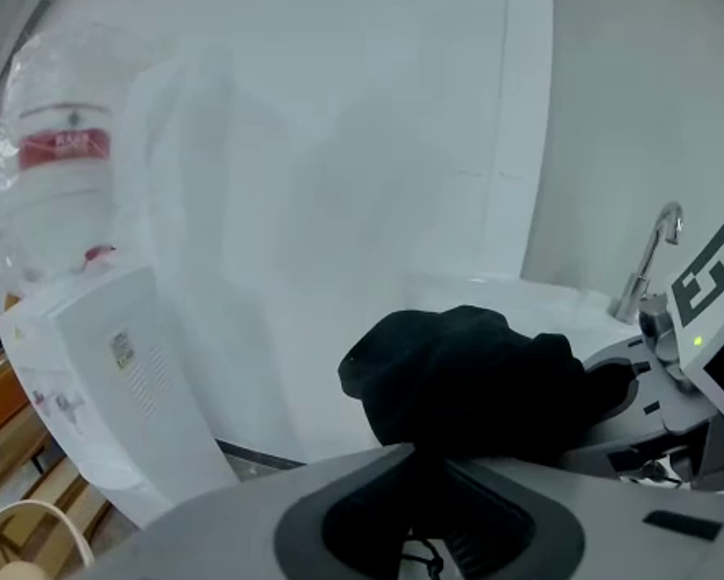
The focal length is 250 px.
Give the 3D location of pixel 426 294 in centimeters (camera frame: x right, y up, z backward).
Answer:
(11.8, -0.8, -45.0)

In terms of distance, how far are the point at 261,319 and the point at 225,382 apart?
30.4cm

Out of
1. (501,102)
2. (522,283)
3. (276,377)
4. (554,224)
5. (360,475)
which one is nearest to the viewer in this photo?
(360,475)

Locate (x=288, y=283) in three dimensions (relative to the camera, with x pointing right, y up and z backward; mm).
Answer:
(-166, 16, -566)

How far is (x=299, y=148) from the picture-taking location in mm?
472

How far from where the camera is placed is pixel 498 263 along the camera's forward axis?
0.434 metres

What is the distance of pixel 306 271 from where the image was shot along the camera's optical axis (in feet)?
1.790

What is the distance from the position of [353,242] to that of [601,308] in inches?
21.79

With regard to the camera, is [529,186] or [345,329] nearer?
[529,186]

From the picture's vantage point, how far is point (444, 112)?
385mm

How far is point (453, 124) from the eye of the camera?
386 millimetres

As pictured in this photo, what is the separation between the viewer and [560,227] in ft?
1.623

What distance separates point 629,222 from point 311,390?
99.9 cm

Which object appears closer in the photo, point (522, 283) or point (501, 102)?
point (501, 102)

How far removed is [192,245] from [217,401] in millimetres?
526

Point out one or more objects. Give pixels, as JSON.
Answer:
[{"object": "water bottle", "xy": [59, 186]}]

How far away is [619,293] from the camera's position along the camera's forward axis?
1.566 ft

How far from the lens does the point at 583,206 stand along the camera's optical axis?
461mm
